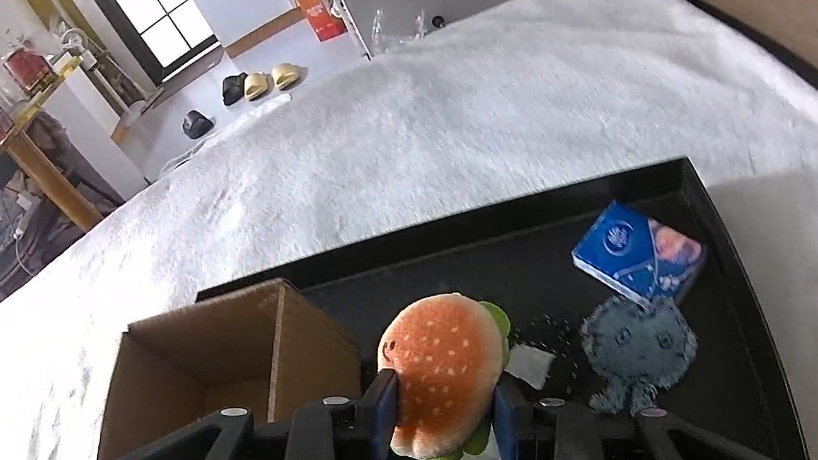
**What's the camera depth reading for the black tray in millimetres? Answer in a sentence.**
I'd estimate 305 mm.

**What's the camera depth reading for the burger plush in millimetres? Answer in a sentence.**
I'd estimate 133 mm.

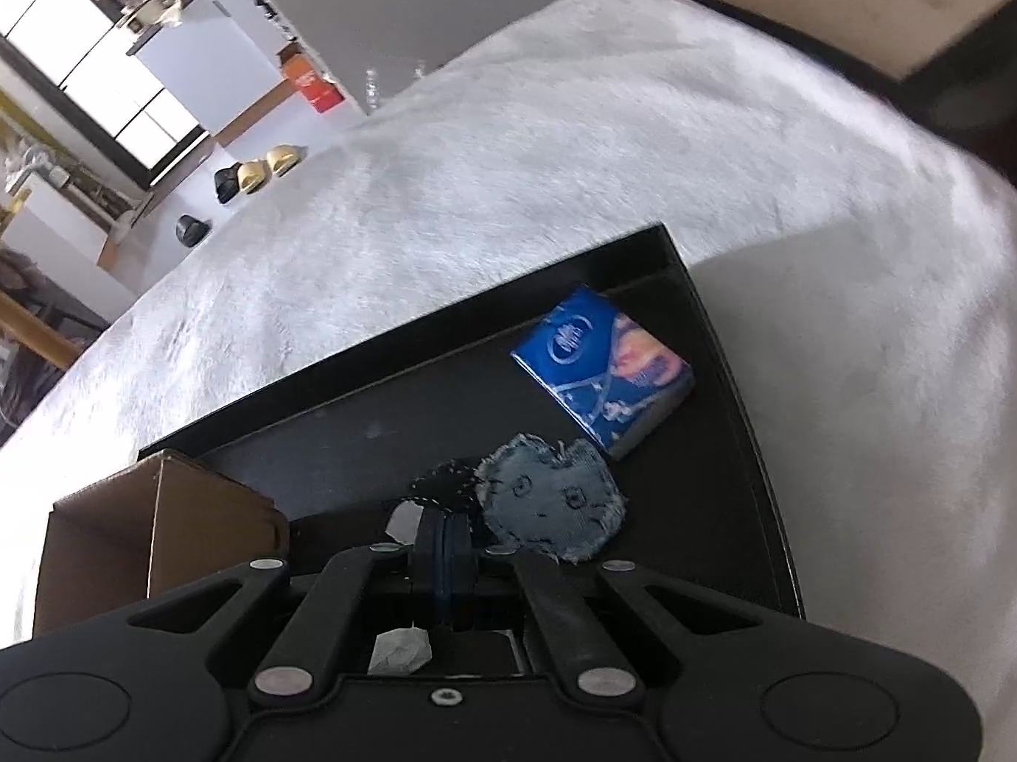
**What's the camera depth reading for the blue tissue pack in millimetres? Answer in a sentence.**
I'd estimate 219 mm.

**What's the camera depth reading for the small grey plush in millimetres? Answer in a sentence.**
I'd estimate 202 mm.

